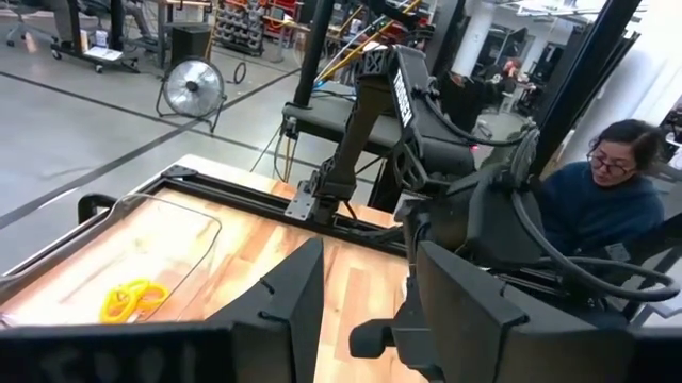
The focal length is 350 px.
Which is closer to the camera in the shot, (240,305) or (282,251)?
(240,305)

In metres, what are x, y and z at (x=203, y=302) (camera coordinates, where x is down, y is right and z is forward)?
(0.179, -0.231, 0.563)

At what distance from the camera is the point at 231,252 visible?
68.2 cm

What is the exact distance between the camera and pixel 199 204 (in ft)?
2.58

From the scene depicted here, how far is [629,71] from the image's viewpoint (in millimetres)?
2998

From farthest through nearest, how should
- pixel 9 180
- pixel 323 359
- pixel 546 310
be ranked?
pixel 9 180 → pixel 323 359 → pixel 546 310

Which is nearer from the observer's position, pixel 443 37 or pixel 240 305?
pixel 240 305

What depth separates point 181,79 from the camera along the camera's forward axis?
3.12 m

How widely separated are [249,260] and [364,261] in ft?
0.79

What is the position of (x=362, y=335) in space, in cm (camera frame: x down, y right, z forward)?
(14.7, 1.9, 35.5)

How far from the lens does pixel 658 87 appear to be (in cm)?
278.5

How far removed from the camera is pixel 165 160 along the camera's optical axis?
102.13 inches

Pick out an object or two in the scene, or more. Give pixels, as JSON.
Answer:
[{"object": "person", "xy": [612, 202]}]

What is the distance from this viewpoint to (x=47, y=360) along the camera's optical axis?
0.118 feet

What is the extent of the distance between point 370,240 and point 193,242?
37.0cm

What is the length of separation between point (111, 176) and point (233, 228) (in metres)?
2.01

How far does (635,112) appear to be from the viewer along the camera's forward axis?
2930 millimetres

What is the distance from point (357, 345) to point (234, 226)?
476 mm
